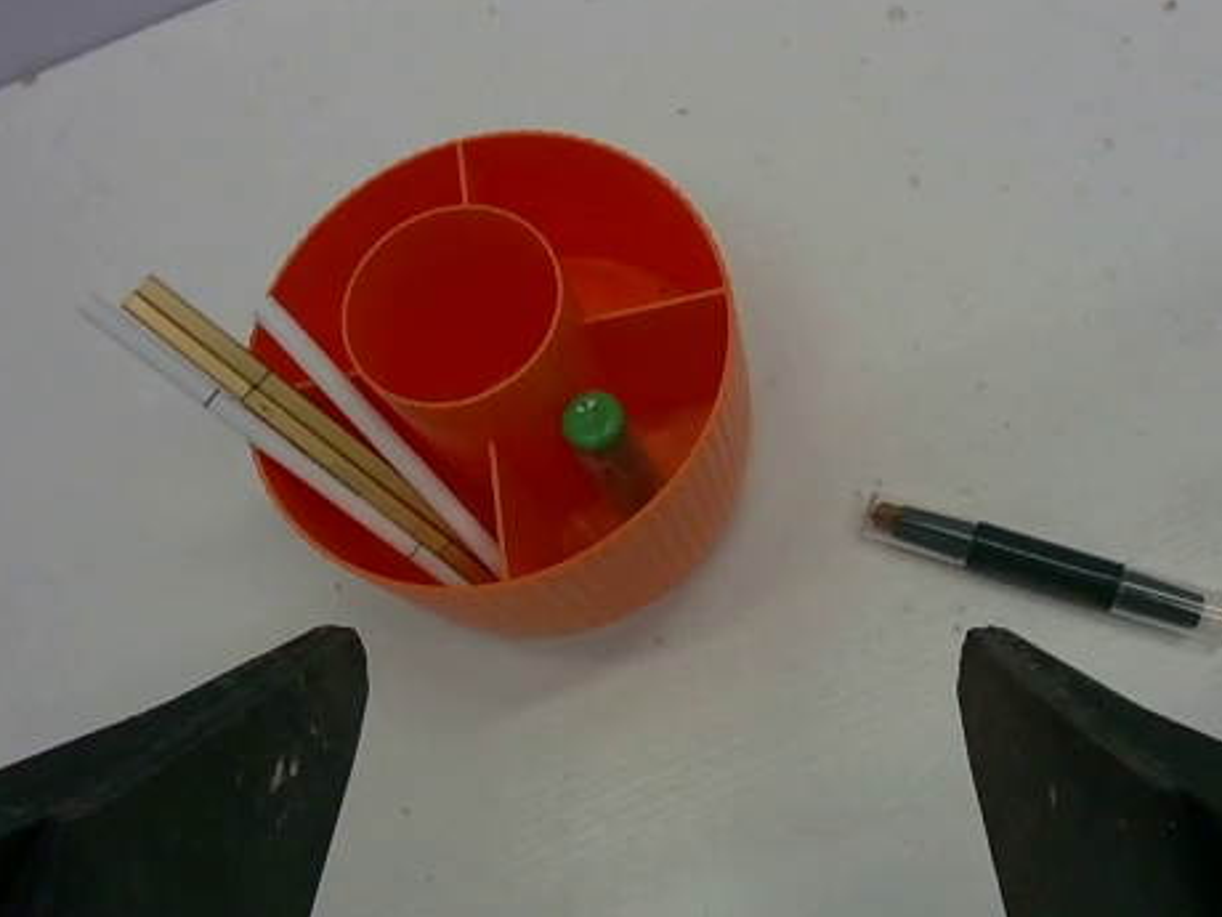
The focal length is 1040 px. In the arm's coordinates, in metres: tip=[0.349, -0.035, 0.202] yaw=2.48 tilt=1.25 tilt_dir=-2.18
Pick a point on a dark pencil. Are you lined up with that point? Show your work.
Dark pencil: at (1050, 570)
Going straight down, the gripper lands at: (776, 801)
Error right in the image ≈ 0.093 m
Error up in the image ≈ 0.070 m
Image right, in the arm's axes = (cos(yaw), sin(yaw)) = (cos(2.48), sin(2.48)) = (-0.789, 0.614)
Image up, in the arm's axes = (-sin(yaw), cos(yaw)) = (-0.614, -0.789)
Move = error right · image right + error up · image up = 0.093 · (-0.789, 0.614) + 0.070 · (-0.614, -0.789) = (-0.116, 0.002) m
Goal = tip + move = (0.349, -0.035) + (-0.116, 0.002) = (0.233, -0.033) m
Distance to move = √((-0.116)² + 0.002²) = 0.116 m
Lined up (within 0.02 m)? 0.116 ≥ 0.02, so no
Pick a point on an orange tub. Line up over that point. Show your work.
Orange tub: at (638, 562)
Going straight down, the gripper lands at: (776, 801)
Error right in the image ≈ -0.030 m
Error up in the image ≈ 0.058 m
Image right, in the arm's axes = (cos(yaw), sin(yaw)) = (cos(2.48), sin(2.48)) = (-0.789, 0.614)
Image up, in the arm's axes = (-sin(yaw), cos(yaw)) = (-0.614, -0.789)
Move = error right · image right + error up · image up = -0.030 · (-0.789, 0.614) + 0.058 · (-0.614, -0.789) = (-0.012, -0.064) m
Goal = tip + move = (0.349, -0.035) + (-0.012, -0.064) = (0.337, -0.099) m
Distance to move = √((-0.012)² + (-0.064)²) = 0.065 m
Already lined up (within 0.02 m)? 0.065 ≥ 0.02, so no
